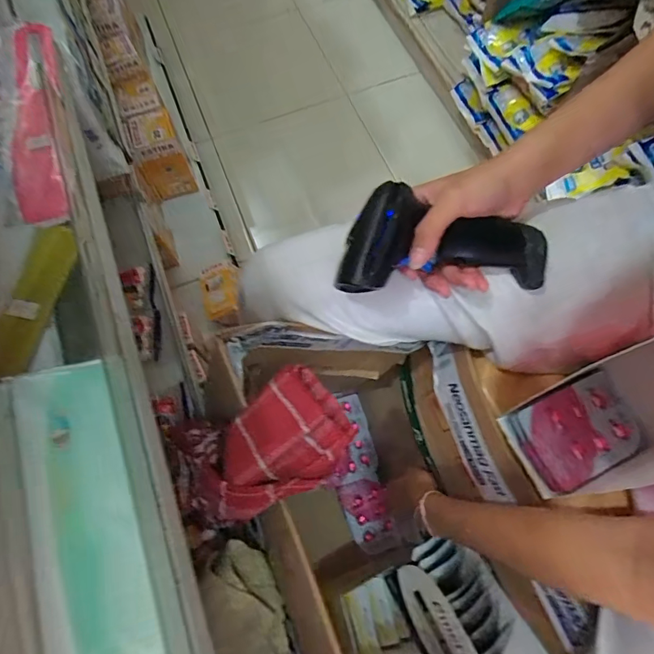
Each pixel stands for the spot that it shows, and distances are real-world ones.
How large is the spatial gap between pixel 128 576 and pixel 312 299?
0.814 feet

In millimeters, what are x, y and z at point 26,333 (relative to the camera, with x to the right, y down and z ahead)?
(-203, 5, 299)

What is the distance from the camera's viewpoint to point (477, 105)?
3.568ft

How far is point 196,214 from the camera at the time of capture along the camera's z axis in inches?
40.70

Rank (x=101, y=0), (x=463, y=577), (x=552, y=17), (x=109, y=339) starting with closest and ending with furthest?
(x=109, y=339)
(x=463, y=577)
(x=552, y=17)
(x=101, y=0)

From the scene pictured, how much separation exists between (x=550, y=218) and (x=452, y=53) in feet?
3.498

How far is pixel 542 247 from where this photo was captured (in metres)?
0.347

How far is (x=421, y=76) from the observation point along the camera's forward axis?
123.8 centimetres

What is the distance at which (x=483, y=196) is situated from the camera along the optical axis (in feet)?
1.051

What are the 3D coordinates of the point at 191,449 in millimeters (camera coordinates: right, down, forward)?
(-122, 111, 397)

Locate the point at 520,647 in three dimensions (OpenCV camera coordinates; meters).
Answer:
(0.240, 0.396, 0.536)

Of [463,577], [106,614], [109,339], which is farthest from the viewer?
[463,577]

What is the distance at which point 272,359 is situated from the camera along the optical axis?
1.719 feet

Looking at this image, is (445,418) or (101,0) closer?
(445,418)

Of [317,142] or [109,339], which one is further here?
[317,142]

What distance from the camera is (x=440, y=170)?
4.218ft

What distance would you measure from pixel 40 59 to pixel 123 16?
2.596 ft

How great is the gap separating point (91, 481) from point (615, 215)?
46.2cm

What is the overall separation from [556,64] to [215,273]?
765 millimetres

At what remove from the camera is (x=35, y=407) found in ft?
0.846

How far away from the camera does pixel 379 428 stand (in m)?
0.748

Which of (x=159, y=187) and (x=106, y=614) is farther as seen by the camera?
(x=159, y=187)

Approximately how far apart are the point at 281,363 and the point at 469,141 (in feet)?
3.470
